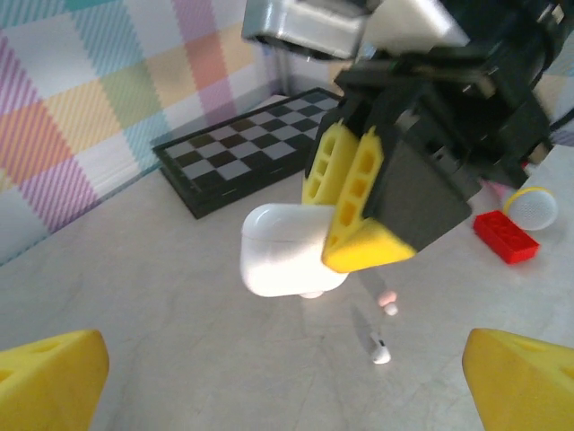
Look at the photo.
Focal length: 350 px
Of the two, the spot at [444, 273] and the spot at [239, 41], which one is farther back?
The spot at [239, 41]
How far away does the spot at [517, 126] sit from the point where this was shot? Roughly is fine.
13 centimetres
Find how much deeper the spot at [435, 325] is than the spot at [466, 45] in this image. Roughly is fine.
20 centimetres
i need the depth for the spot at [179, 351]
Roughly is fine.
35 centimetres
Say the depth of the spot at [163, 18]. Roughly is fine.
59 centimetres
